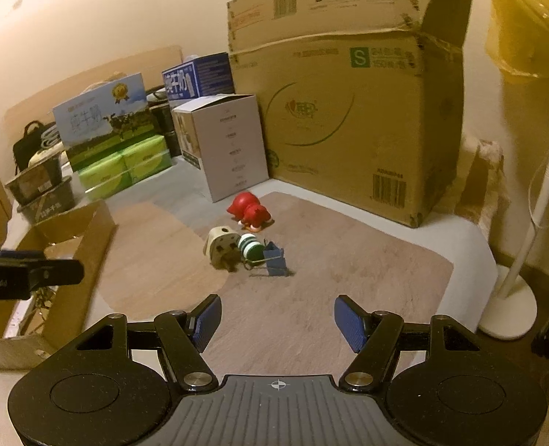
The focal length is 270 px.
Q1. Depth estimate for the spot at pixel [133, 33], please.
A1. 1395 millimeters.

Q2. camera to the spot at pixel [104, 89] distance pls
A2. 581 millimeters.

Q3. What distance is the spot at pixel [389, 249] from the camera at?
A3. 345 millimeters.

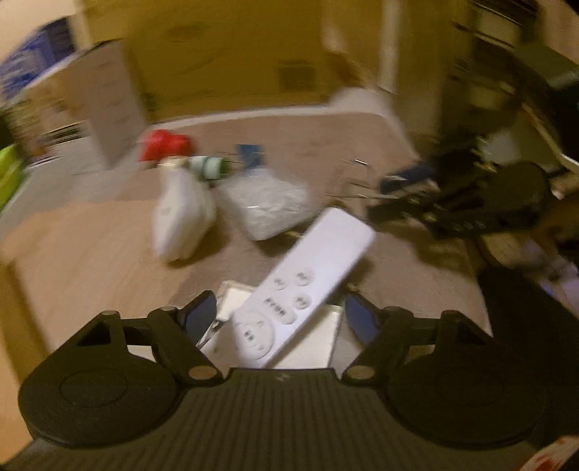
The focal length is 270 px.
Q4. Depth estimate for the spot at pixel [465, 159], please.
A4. 180 millimeters.

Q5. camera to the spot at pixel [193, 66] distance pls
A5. 352 millimeters.

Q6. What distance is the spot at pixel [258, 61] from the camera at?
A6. 350 millimeters.

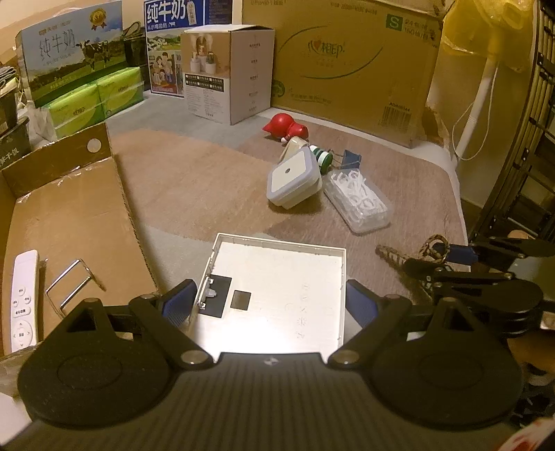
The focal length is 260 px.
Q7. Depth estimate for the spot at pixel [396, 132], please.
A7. 451 millimeters.

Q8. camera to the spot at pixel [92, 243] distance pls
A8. 244 millimeters.

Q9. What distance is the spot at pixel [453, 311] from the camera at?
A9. 74 millimeters.

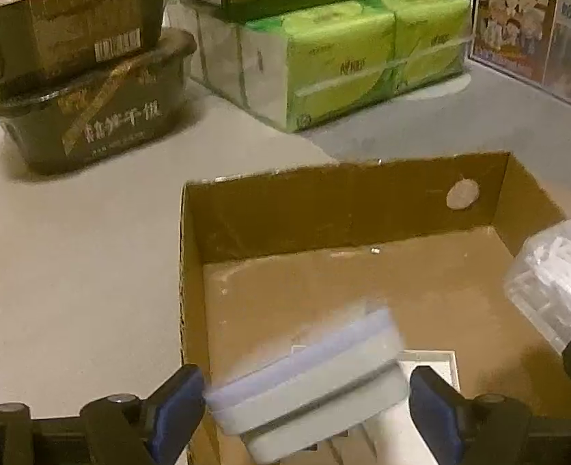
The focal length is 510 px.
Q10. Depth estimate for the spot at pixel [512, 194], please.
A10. 317 millimeters.

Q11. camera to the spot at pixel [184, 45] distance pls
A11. 449 millimeters.

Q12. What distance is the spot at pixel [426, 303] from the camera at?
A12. 298 millimeters.

